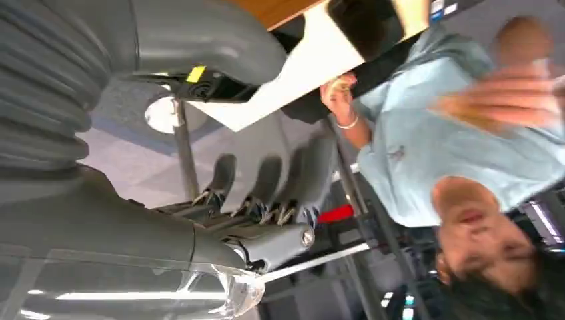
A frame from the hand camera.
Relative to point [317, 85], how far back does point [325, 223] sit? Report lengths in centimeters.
roughly 61.6 cm
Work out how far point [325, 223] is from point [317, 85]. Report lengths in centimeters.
roughly 75.0 cm
